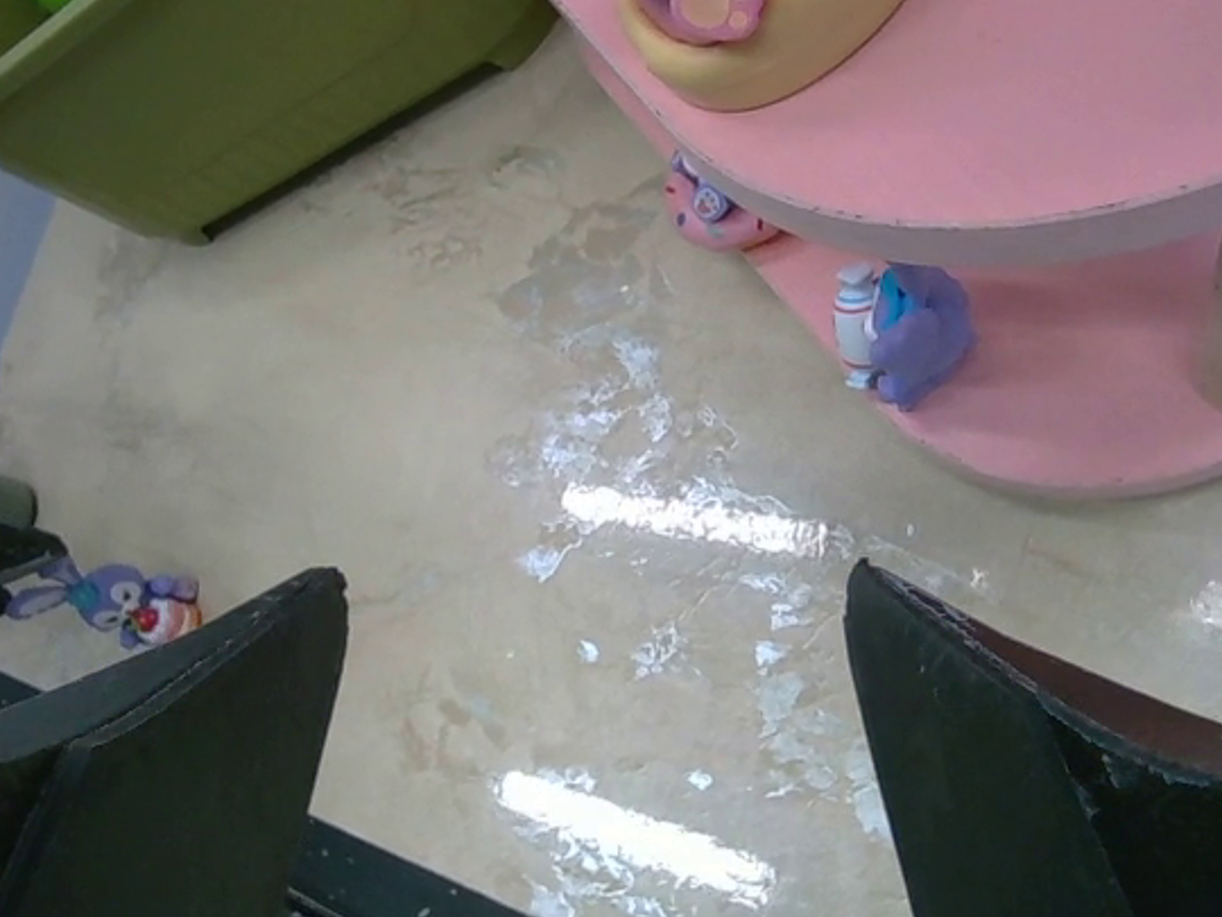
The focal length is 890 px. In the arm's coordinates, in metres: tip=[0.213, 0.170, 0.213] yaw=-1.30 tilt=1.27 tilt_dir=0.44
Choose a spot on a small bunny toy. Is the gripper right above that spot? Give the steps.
Small bunny toy: at (152, 610)
Where the gripper would land: (875, 700)
Error right in the image ≈ -0.369 m
Error up in the image ≈ 0.064 m
Image right, in the arm's axes = (cos(yaw), sin(yaw)) = (cos(-1.30), sin(-1.30)) = (0.267, -0.964)
Image up, in the arm's axes = (-sin(yaw), cos(yaw)) = (0.964, 0.267)
Move = error right × image right + error up × image up = -0.369 × (0.267, -0.964) + 0.064 × (0.964, 0.267) = (-0.037, 0.373) m
New position = tip + move = (0.213, 0.170) + (-0.037, 0.373) = (0.176, 0.543) m
Distance to move = √((-0.037)² + 0.373²) = 0.375 m
Lined up (within 0.02 m)? 0.375 ≥ 0.02, so no
